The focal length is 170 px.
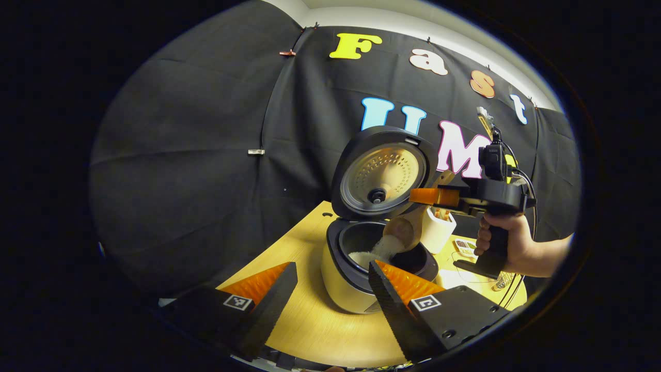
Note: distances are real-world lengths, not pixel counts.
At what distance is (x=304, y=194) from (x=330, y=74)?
79.1 cm

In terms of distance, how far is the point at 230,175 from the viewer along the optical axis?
66.9cm

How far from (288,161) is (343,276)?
0.732 m

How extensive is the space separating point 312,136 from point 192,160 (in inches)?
22.86

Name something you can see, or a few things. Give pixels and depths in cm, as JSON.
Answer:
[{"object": "brown wooden spoon", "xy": [402, 233], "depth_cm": 32.3}, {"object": "open cream rice cooker", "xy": [357, 274], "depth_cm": 24.3}]

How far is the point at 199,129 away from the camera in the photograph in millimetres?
441

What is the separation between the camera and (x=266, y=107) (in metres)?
0.724

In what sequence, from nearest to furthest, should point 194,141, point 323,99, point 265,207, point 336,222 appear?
point 336,222 → point 194,141 → point 323,99 → point 265,207

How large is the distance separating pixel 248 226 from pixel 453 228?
1.014 metres

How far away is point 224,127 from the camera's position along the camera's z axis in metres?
0.553

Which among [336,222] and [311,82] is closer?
[336,222]

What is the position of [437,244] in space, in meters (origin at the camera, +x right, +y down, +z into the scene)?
(0.396, 0.237, 0.501)

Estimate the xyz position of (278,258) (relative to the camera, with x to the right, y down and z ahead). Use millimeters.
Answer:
(-148, 216, 401)

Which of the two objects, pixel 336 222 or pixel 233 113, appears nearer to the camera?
pixel 336 222

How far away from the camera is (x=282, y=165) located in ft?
2.780

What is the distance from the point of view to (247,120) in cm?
65.4

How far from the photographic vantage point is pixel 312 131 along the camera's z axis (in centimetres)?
78.4

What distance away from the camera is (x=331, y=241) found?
0.319 m
